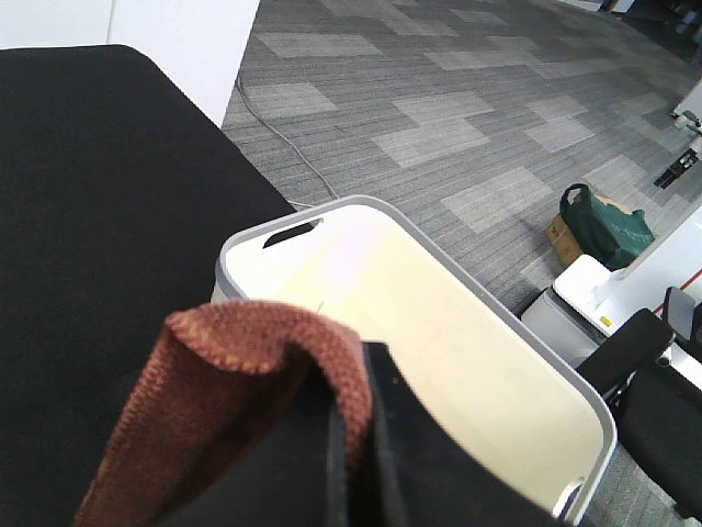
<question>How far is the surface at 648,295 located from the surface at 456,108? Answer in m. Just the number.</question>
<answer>1.91</answer>
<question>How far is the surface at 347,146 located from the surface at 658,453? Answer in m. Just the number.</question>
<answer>1.82</answer>
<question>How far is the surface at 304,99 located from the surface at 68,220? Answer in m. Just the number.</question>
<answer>2.25</answer>
